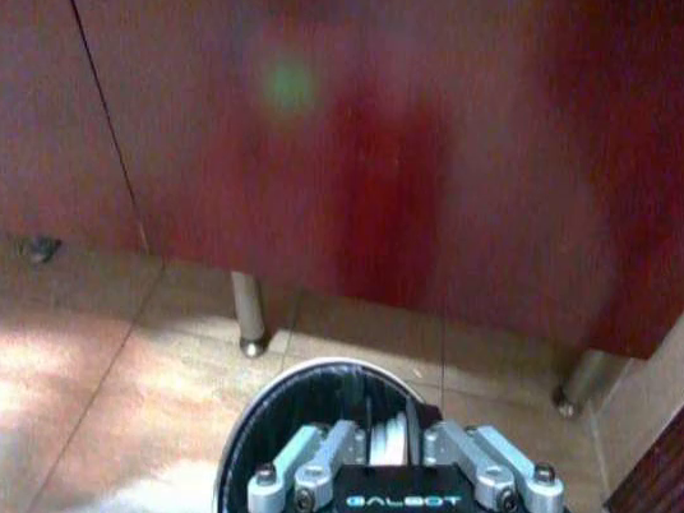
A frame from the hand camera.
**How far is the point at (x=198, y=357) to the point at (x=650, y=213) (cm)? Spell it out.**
Seventy-three centimetres.

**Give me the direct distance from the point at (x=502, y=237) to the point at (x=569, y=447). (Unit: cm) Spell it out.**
Thirty-nine centimetres.

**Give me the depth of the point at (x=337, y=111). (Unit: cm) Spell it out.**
Forty-seven centimetres.

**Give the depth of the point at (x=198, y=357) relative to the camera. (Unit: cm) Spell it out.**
Seventy-nine centimetres.

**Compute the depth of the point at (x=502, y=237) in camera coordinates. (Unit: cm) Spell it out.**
Fifty-one centimetres.

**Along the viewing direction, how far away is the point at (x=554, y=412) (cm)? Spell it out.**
Seventy-three centimetres.

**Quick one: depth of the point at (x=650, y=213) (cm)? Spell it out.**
Forty-five centimetres.

